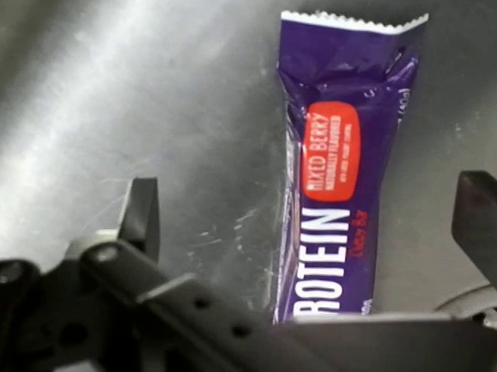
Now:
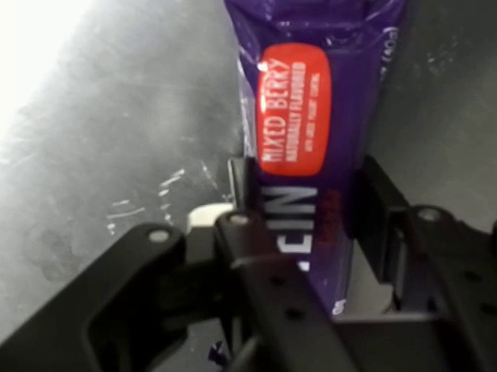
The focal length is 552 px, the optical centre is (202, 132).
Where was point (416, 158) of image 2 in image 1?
[444, 204]
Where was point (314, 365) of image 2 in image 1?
on the gripper
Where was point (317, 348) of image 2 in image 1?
on the gripper
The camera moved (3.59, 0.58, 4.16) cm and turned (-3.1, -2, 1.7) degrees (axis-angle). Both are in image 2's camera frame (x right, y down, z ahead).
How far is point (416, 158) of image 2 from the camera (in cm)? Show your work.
Same point in image 1: (444, 204)
Lens distortion: small
Corrected for the turn = (444, 204) rotated by (3.1, 2, -1.7) degrees = (468, 167)
Shift in x = 468 - 416 = 52 px
Pixels from centre = 468 - 202 = 266 px
Depth = (focal length · move right - pixels from centre · move ahead) / shift = (552 · 3.59 - 266 · 4.16) / 52 = (1981.68 - 1106.56) / 52 = 875.12 / 52 = 16.8 cm
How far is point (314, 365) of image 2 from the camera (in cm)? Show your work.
Same point in image 1: it moves with the camera, so can't triangulate
Depth by eye ≈ 7.5 cm
